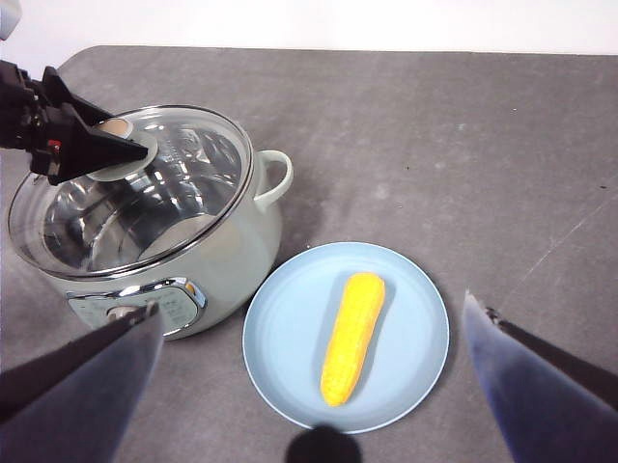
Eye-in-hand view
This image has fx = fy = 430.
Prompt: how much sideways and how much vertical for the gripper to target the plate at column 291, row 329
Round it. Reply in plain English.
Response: The move is 3 centimeters to the left and 19 centimeters down.

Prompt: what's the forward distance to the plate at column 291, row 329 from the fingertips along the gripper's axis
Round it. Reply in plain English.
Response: Roughly 27 centimeters.

